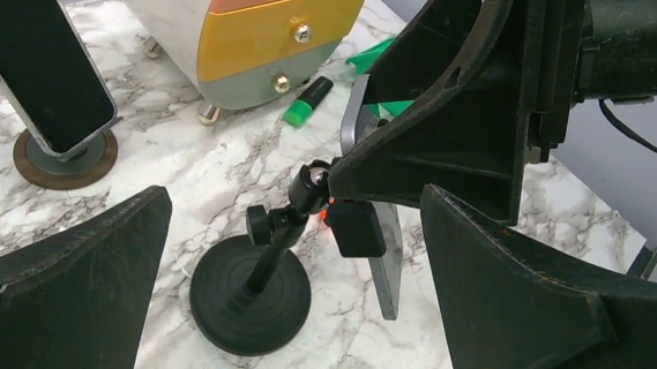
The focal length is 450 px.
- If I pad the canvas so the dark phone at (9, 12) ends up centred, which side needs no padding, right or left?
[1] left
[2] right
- 2
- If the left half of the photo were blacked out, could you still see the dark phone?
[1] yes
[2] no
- 2
